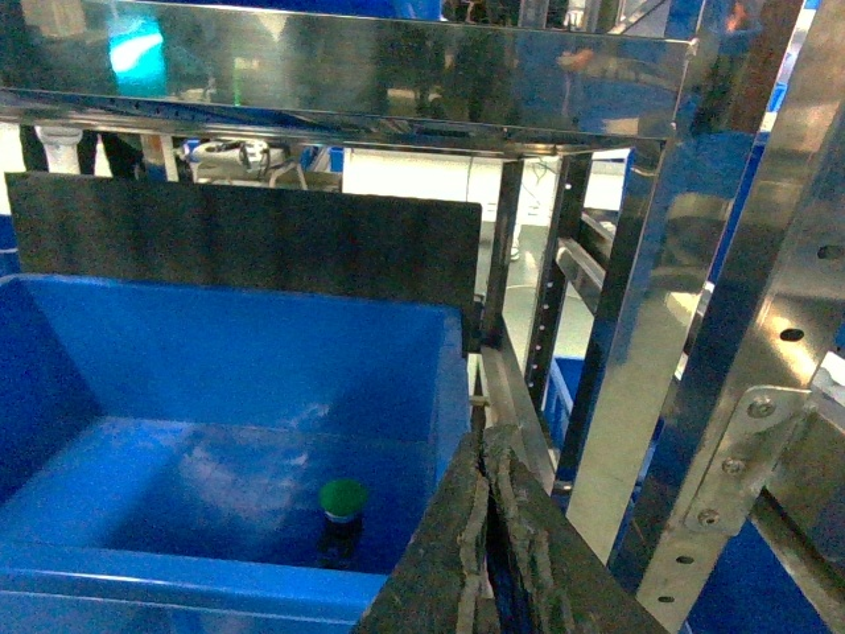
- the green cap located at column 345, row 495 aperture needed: 1.4 inches
